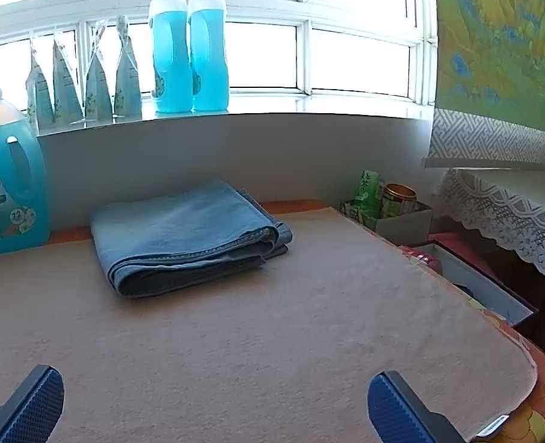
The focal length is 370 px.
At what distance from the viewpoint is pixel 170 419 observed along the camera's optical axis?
25.4cm

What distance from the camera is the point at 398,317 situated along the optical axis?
410 mm

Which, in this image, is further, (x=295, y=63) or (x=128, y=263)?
(x=295, y=63)

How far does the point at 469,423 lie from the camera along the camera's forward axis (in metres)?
0.258

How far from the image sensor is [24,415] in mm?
68

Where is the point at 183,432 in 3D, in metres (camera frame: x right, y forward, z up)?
(-0.064, 0.243, -0.160)

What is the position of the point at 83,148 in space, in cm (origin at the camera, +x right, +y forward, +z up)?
(-32.6, 58.6, 13.8)

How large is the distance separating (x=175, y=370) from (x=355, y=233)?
1.372 feet

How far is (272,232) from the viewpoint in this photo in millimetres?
495

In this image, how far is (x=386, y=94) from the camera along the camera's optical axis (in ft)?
5.941

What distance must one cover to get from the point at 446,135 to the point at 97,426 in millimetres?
968

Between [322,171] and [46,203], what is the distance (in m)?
0.561

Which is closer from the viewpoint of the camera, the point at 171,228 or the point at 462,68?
the point at 171,228

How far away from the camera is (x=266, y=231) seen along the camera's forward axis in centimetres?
48.5

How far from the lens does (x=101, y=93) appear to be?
0.689 meters

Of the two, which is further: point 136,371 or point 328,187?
point 328,187

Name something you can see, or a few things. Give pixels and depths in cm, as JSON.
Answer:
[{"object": "pink mat", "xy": [187, 368], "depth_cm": 31.2}]

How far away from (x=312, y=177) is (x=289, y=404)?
587mm
